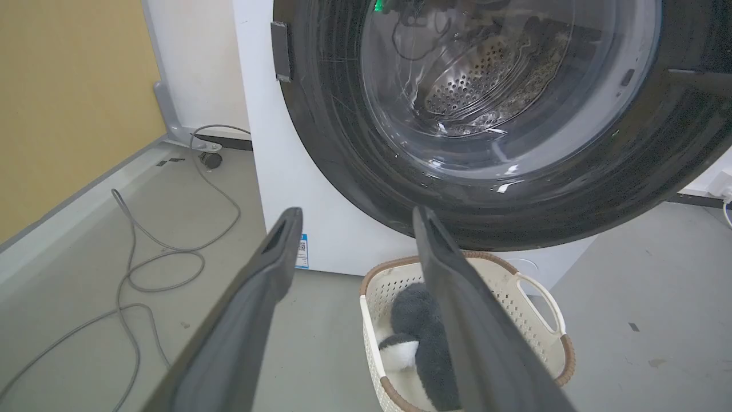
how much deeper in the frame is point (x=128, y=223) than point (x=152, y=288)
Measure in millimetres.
about 143 mm

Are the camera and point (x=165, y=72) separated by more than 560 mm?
yes

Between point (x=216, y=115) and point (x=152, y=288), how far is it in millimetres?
about 637 mm

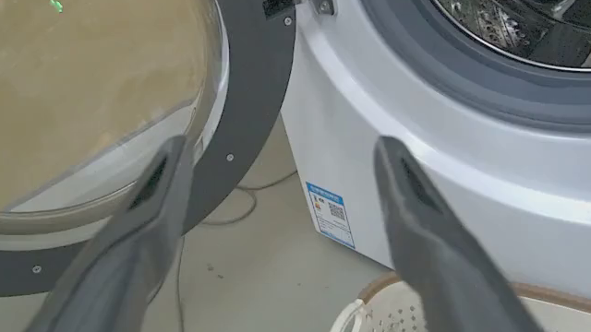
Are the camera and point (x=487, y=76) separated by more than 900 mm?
no

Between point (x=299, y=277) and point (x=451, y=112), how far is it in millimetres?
about 393 mm

